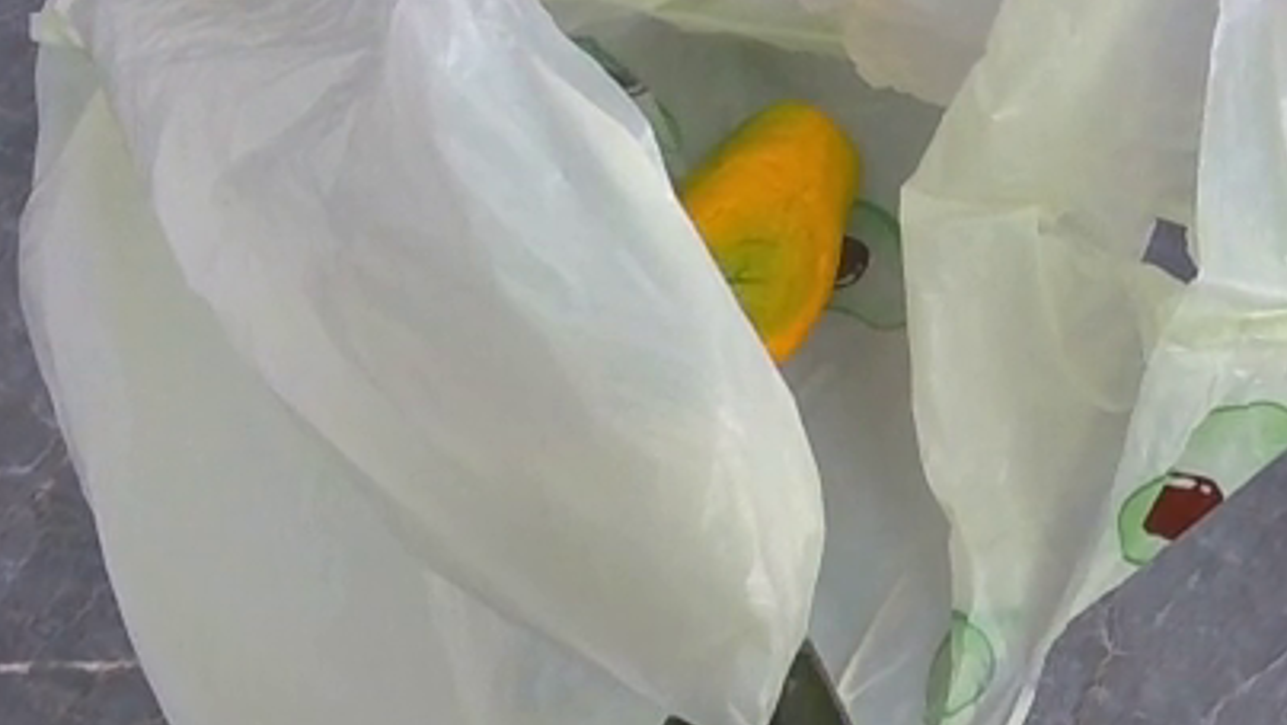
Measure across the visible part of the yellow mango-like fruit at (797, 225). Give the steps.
Physical size ≈ 5.5 cm
Edge pixels: (739, 128), (832, 284)
Size in the image = √((832 - 739)² + (284 - 128)²) = 182 px
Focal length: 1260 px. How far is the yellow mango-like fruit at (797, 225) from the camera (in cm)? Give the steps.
Depth = focal length × physical size / size in the image = 1260 × 5.5 / 182 = 38.1 cm
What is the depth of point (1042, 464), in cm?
30.8
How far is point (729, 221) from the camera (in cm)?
36.5
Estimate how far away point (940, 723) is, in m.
0.358
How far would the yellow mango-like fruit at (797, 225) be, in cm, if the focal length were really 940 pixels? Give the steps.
Depth = focal length × physical size / size in the image = 940 × 5.5 / 182 = 28.4 cm
